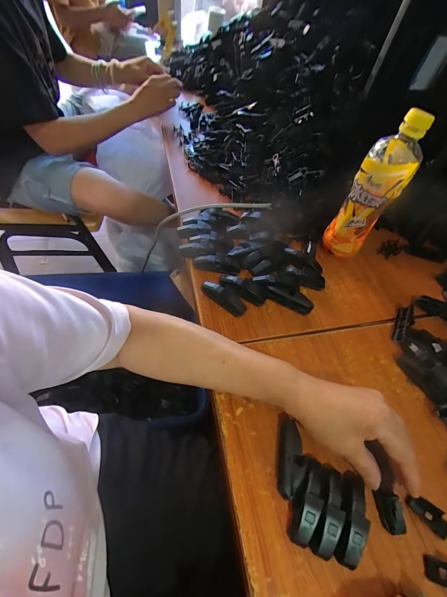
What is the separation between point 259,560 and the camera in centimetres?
25.5

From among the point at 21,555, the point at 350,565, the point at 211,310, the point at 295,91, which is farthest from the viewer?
the point at 295,91

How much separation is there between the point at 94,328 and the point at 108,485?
0.20 metres

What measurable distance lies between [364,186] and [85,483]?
504mm

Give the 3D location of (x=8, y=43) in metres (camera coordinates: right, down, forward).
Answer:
(-0.359, -0.426, 0.464)

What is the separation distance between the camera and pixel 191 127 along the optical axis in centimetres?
74.2

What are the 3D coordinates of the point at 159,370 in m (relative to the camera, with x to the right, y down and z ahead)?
(-0.072, 0.081, 0.314)

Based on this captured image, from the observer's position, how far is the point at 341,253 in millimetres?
489

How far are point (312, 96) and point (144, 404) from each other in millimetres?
838

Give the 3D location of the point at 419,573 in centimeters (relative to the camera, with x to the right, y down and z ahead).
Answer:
(18.6, 26.1, 26.4)

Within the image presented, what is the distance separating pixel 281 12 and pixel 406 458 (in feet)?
3.85

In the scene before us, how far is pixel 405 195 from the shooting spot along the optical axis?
0.58 meters

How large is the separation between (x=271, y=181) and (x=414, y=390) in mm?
426

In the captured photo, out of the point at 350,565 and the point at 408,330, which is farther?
the point at 408,330

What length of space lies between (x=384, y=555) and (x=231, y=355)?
0.24m

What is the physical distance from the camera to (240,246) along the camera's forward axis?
46.3 cm

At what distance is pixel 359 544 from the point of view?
0.25 metres

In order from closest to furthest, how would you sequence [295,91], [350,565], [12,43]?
[350,565] → [12,43] → [295,91]

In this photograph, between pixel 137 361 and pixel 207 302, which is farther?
pixel 207 302

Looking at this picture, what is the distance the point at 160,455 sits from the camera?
1.242 ft

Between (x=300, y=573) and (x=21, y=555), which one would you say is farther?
(x=300, y=573)

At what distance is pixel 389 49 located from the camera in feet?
1.69

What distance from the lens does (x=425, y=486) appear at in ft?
1.00
